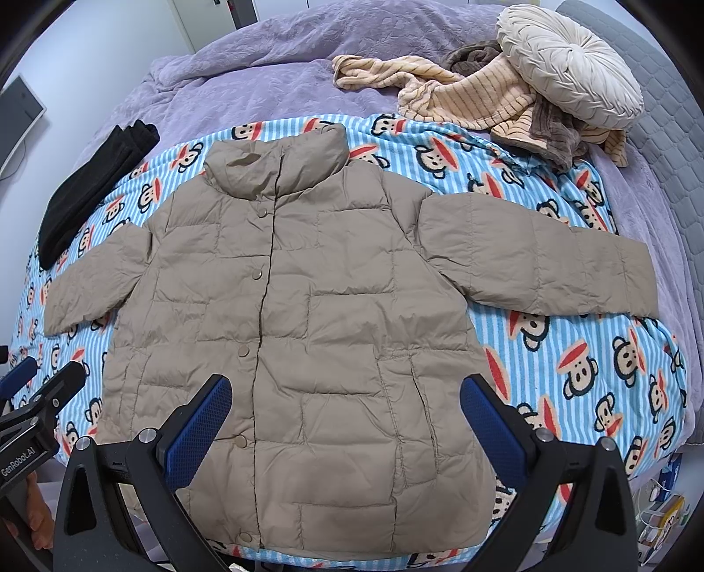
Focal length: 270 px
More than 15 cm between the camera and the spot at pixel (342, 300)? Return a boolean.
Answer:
True
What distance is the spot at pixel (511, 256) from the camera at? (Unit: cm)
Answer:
30.0 cm
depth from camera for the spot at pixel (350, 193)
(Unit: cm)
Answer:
36.1 cm
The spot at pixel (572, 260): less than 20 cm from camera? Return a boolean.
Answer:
False
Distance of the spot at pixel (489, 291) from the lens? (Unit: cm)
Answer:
29.3 cm
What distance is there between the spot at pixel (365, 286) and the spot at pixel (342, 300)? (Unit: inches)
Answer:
1.3 in
